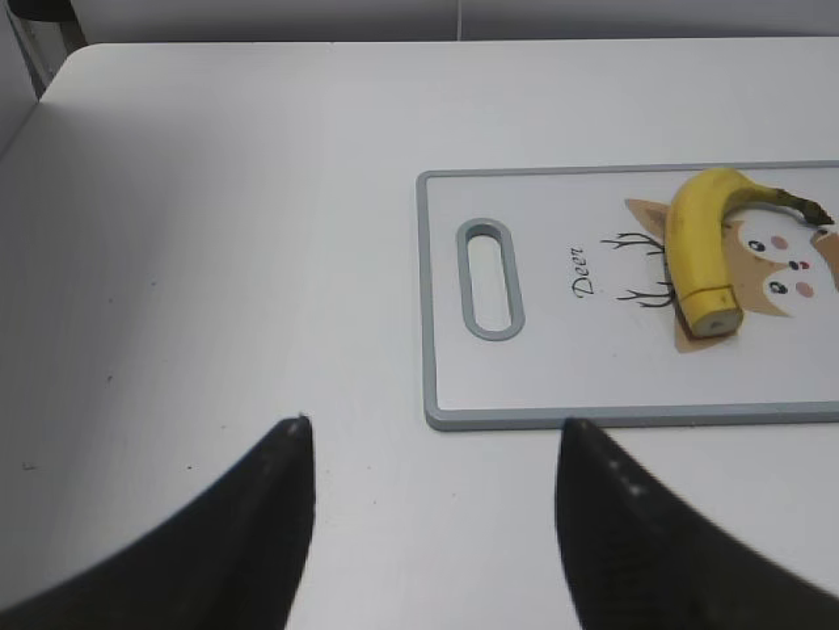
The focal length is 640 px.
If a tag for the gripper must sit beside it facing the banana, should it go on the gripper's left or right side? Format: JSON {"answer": "right"}
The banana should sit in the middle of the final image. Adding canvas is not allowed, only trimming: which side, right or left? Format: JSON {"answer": "left"}
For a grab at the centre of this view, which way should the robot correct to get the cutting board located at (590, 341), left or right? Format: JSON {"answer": "right"}
